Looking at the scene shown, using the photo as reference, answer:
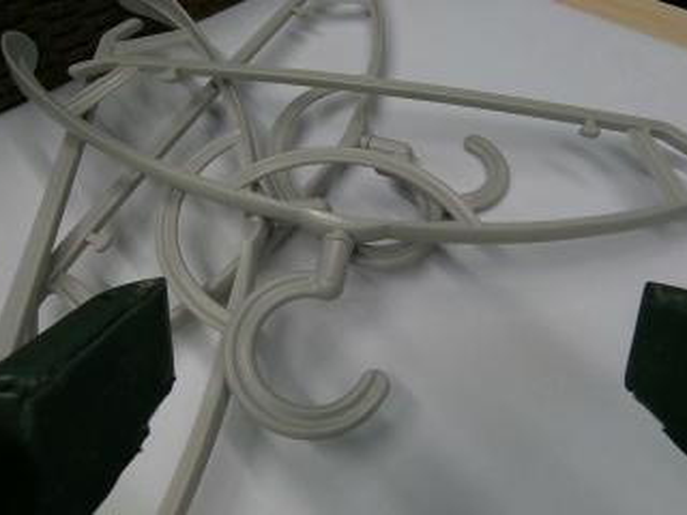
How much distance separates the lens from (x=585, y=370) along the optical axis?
19.1 centimetres

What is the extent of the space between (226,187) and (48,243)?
0.275 ft

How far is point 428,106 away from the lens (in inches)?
11.62

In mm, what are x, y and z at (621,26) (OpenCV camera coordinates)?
(204, -169, 335)

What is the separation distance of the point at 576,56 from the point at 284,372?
289 mm

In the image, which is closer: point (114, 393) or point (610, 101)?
point (114, 393)

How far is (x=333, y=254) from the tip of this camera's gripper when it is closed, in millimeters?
81

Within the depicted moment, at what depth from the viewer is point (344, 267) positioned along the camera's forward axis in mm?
191

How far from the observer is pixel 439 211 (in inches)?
9.03

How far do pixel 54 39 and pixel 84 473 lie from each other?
341 mm

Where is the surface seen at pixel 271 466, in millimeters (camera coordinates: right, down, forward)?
(-27, 80, 178)

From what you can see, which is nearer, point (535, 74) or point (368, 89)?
point (368, 89)

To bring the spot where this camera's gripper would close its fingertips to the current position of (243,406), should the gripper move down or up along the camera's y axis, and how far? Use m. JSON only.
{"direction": "down", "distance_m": 0.046}

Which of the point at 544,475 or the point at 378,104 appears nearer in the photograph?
the point at 544,475

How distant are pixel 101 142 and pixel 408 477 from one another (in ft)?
0.68

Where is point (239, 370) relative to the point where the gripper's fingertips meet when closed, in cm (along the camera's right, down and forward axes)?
(-4.8, 3.5, 5.8)

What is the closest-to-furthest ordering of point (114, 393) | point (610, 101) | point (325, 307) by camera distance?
point (114, 393)
point (325, 307)
point (610, 101)

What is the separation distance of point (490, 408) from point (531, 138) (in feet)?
0.54

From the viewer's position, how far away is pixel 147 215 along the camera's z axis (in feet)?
0.84

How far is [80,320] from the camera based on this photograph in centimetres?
7.1

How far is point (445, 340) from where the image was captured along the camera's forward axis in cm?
20.3

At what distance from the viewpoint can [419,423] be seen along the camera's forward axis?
0.18 m

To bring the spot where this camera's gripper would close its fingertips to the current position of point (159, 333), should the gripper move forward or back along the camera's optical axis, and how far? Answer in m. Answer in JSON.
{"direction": "back", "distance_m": 0.032}

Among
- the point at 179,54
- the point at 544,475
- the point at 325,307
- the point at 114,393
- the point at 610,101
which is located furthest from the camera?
the point at 179,54

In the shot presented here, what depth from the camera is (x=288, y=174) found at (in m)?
0.27

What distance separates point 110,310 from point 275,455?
127 millimetres

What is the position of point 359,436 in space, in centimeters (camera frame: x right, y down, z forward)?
(0.6, 7.0, 18.2)
